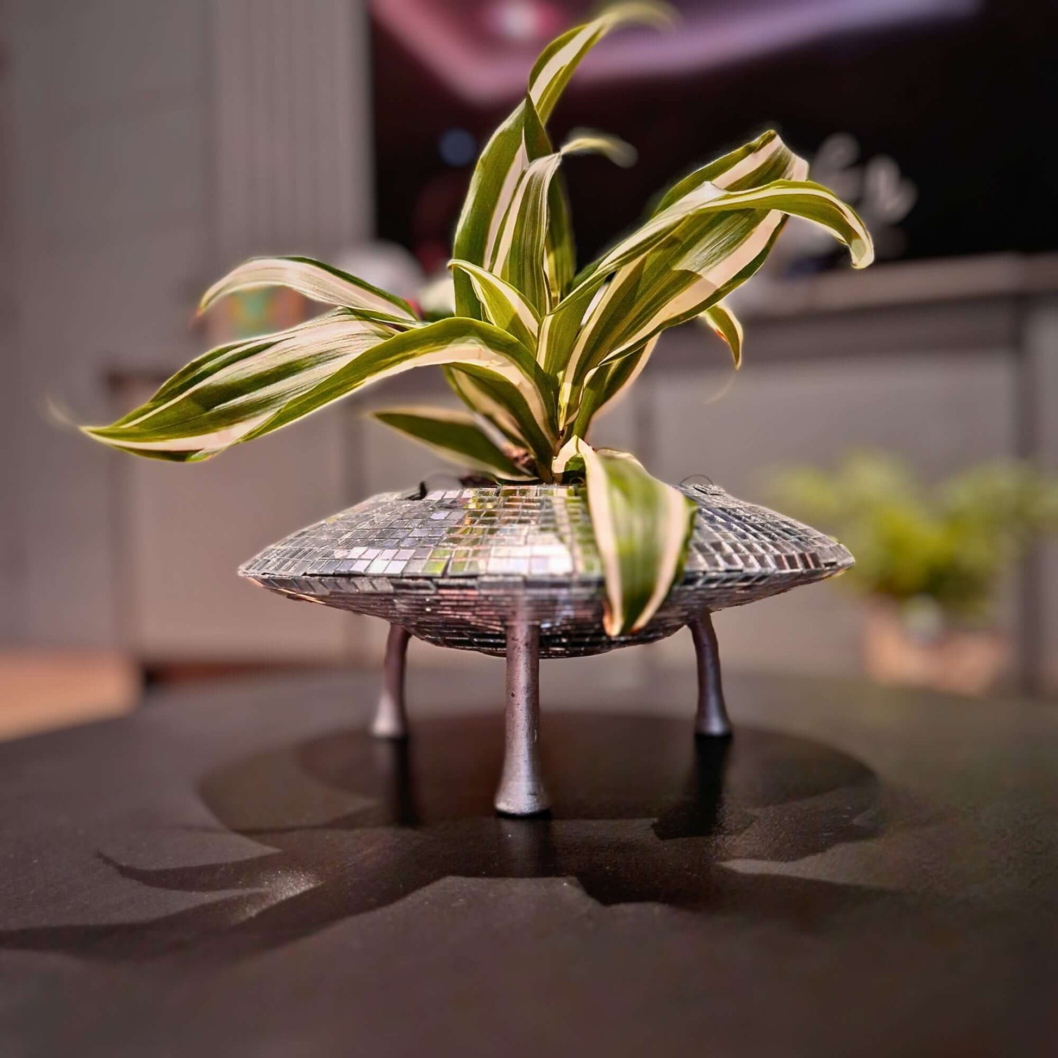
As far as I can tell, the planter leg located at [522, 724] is 47.3 centimeters from the camera.
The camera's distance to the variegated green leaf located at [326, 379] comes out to 45.1 centimeters.
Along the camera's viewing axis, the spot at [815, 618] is 157.1 centimeters out.
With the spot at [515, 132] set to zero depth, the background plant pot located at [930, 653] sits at 74.8 centimeters.
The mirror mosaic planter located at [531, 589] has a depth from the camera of 43.2 centimeters.
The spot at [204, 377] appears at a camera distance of 46.5 centimeters.
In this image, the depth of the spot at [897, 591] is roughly 131.7 centimeters.
